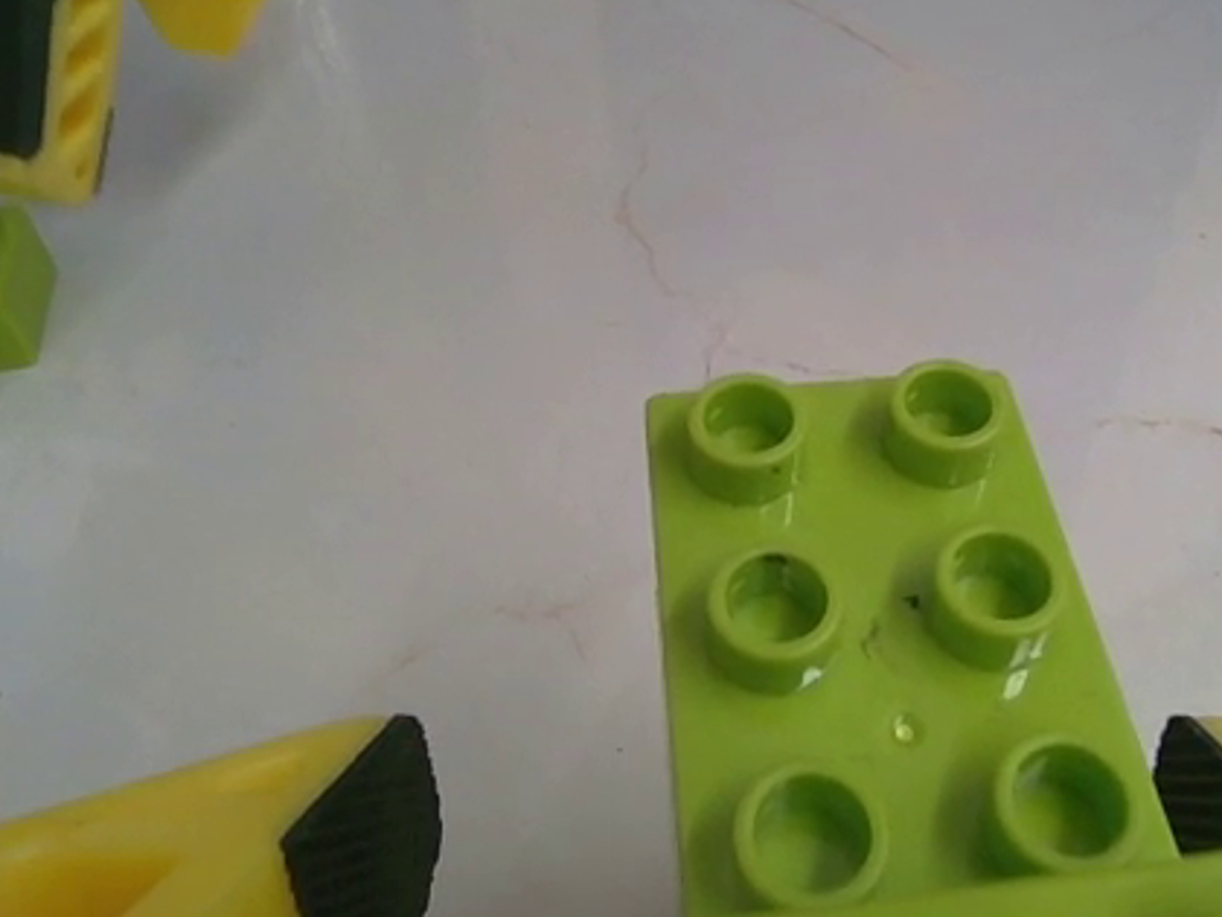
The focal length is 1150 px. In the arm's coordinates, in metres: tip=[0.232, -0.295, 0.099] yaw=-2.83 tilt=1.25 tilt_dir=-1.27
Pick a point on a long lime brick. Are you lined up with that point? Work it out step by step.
Long lime brick: pixel (868, 586)
Going straight down, the gripper lands at: (794, 776)
Offset right in the image ≈ 0.005 m
Offset up in the image ≈ 0.005 m
Image right, in the arm's axes = (cos(yaw), sin(yaw)) = (cos(-2.83), sin(-2.83)) = (-0.952, -0.307)
Image up, in the arm's axes = (-sin(yaw), cos(yaw)) = (0.307, -0.952)
Move = offset right × image right + offset up × image up = 0.005 × (-0.952, -0.307) + 0.005 × (0.307, -0.952) = (-0.003, -0.006) m
Target = tip + move = (0.232, -0.295) + (-0.003, -0.006) = (0.229, -0.301) m
Distance to move = √((-0.003)² + (-0.006)²) = 0.007 m
Lined up (within 0.02 m)? 0.007 < 0.02, so yes
